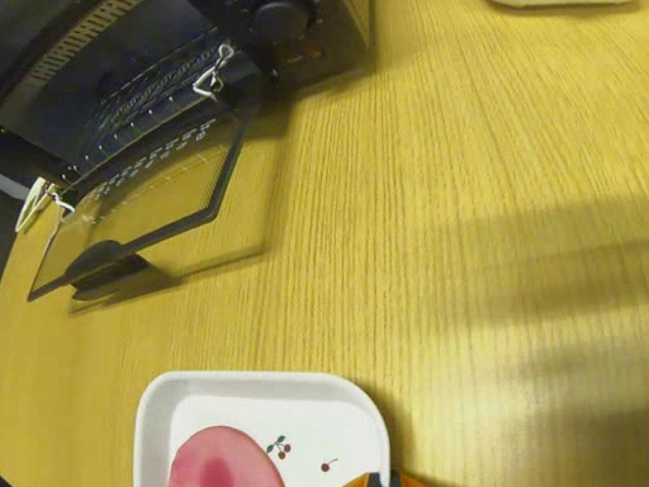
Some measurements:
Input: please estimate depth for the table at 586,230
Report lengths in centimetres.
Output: 14.3 cm
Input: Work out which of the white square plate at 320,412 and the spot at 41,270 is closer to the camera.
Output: The white square plate at 320,412
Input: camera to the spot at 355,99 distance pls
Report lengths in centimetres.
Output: 25.1 cm
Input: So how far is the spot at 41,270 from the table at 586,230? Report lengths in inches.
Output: 15.5 in
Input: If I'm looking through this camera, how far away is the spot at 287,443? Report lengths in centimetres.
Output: 15.9 cm
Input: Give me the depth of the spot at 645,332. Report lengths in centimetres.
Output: 11.5 cm
